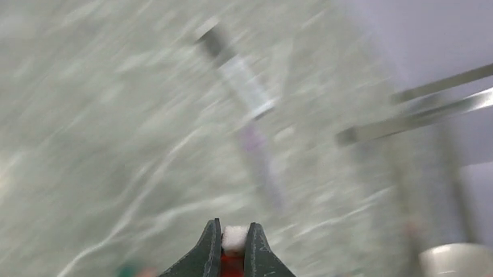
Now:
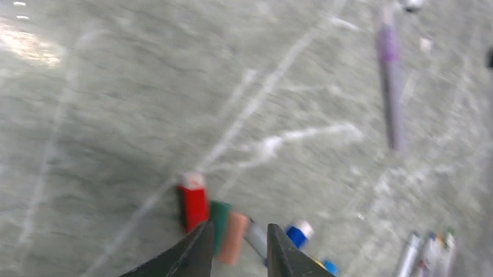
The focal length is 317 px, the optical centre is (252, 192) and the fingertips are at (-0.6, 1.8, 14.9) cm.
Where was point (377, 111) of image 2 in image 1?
[252, 184]
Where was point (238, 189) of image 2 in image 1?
[142, 253]
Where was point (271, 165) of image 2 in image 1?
[168, 231]
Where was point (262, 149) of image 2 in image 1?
[158, 220]
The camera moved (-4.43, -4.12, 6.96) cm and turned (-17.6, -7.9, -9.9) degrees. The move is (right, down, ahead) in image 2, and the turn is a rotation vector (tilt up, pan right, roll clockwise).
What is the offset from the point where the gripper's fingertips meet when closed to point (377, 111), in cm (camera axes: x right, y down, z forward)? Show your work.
Match in image 1: (252, 184)
Lens distortion: small
Without the rotation = (252, 184) rotated by (17.6, 7.9, 9.9) degrees = (308, 86)
Shift in x = 308 − 377 = -69 px
Pixels from centre = 308 − 252 = 56 px
Depth = (focal length × move right − pixels from centre × move ahead) ÷ shift = (317 × (-4.43) − 56 × 6.96) ÷ (-69) = (-1404.31 − 389.76) ÷ (-69) = -1794.07 ÷ (-69) = 26.0 cm
Right of the camera = (x − centre x) × depth ÷ focal length = (377 − 252) × 26.0 ÷ 317 = 10.3 cm
Down from the camera = (y − centre y) × depth ÷ focal length = (111 − 192) × 26.0 ÷ 317 = -6.6 cm
From the fingertips = (right, down, depth) − fingertips = (10.3, -6.6, 26.0) − (-0.6, 1.8, 14.9) = (10.9, -8.4, 11.1) cm
Between the fingers? no
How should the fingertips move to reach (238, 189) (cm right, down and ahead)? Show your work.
Match in image 1: (142, 253)
Lens distortion: small
Without the rotation = (142, 253) rotated by (17.6, 7.9, 9.9) degrees = (189, 139)
Shift in y = 139 − 189 = -50 px
Pixels from centre = 139 − 192 = -53 px
Depth = (focal length × move down − pixels from centre × move ahead) ÷ shift = (317 × (-4.12) − (-53) × 6.96) ÷ (-50) = (-1306.04 − (-368.88)) ÷ (-50) = -937.16 ÷ (-50) = 18.7 cm
Right of the camera = (x − centre x) × depth ÷ focal length = (238 − 252) × 18.7 ÷ 317 = -0.8 cm
Down from the camera = (y − centre y) × depth ÷ focal length = (189 − 192) × 18.7 ÷ 317 = -0.2 cm
From the fingertips = (right, down, depth) − fingertips = (-0.8, -0.2, 18.7) − (-0.6, 1.8, 14.9) = (-0.2, -2.0, 3.8) cm
Between the fingers? no
